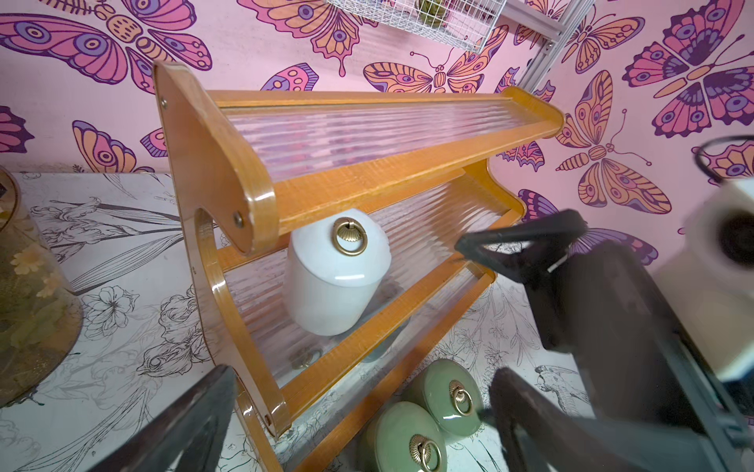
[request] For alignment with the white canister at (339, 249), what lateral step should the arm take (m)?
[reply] 0.017m left.
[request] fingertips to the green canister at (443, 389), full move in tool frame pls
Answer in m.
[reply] 0.091m right; 0.200m down; 0.131m forward.
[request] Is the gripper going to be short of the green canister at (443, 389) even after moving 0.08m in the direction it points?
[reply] Yes.
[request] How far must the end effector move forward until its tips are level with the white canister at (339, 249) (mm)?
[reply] 88mm.
